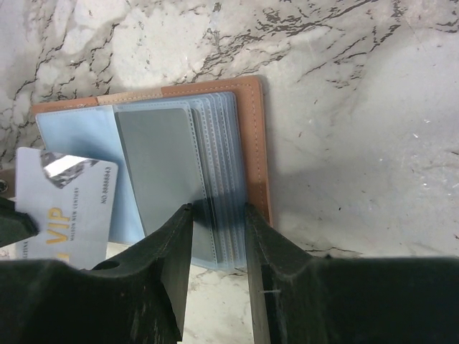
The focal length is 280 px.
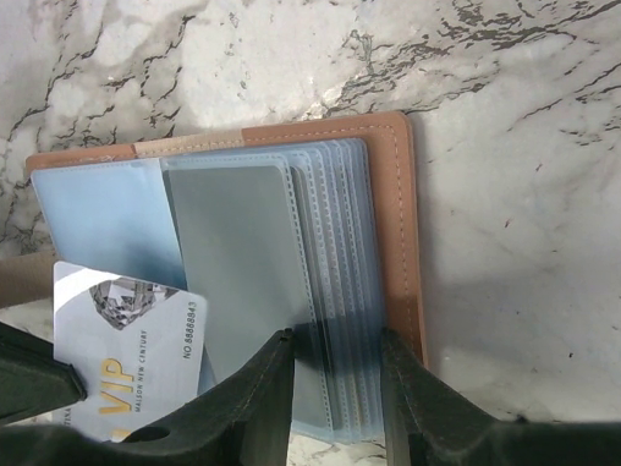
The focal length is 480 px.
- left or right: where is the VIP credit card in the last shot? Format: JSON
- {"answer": "left"}
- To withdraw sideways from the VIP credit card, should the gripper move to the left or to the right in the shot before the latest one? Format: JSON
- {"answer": "right"}
